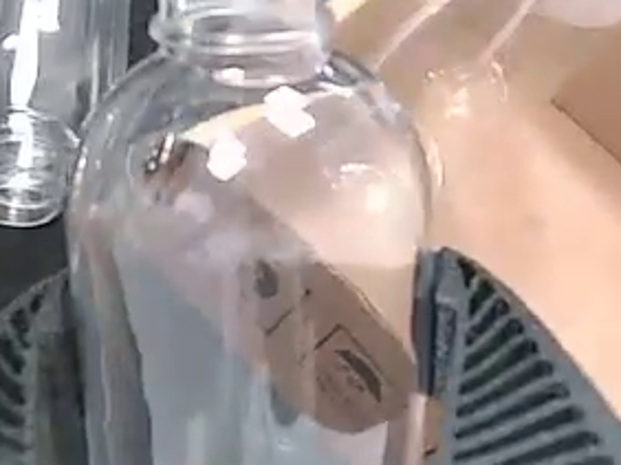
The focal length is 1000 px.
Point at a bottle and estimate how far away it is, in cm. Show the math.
Location: (247, 206)
Endpoints: (75, 304), (410, 304)
Size in pixels = 410 - 75 = 335 px
Actual size: about 3.9 cm
Distance = focal length * actual size / size in pixels = 1000 * 3.9 / 335 = 11.6 cm
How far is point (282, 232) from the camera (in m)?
0.107
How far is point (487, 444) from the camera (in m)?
0.097
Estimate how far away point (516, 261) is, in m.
0.277
